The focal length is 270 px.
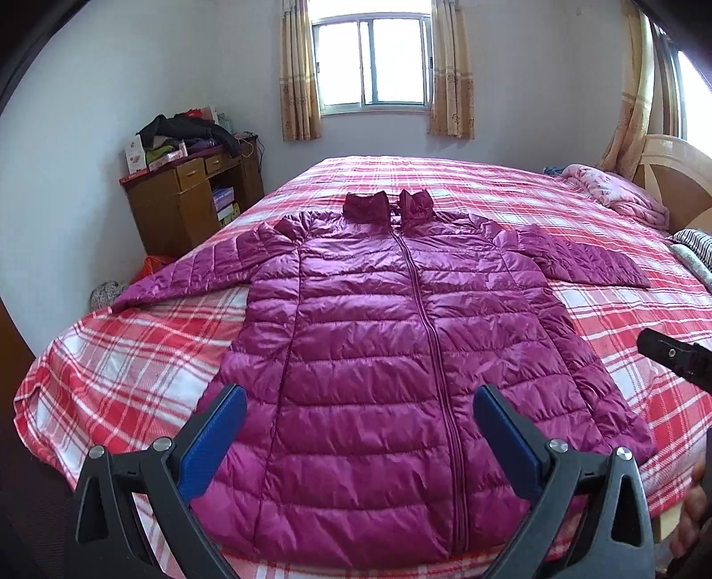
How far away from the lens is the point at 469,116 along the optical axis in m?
1.62

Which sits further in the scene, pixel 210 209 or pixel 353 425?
pixel 210 209

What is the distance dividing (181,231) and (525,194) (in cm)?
183.1

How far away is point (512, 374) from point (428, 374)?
0.08 metres

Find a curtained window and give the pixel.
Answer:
(374,62)

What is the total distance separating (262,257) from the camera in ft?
1.32

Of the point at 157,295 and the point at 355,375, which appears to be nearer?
the point at 355,375

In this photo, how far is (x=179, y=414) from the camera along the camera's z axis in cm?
20.7

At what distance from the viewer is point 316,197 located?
0.69 meters

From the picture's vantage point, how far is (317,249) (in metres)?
0.42

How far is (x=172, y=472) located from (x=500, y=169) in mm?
1559

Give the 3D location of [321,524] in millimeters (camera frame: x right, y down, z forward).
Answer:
(-27, 159, 154)

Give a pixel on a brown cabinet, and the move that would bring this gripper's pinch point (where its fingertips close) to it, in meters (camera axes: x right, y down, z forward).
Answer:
[187, 209], offset (-1.054, -0.640, 1.244)

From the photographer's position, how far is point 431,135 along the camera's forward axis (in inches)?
73.47

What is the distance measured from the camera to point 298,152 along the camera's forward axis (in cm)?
209.1

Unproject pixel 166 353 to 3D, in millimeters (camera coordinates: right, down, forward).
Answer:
(-230, 55, 268)

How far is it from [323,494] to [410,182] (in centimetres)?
88.3

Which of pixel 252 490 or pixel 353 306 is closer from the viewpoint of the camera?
pixel 252 490

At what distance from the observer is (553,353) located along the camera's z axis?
23.5 cm
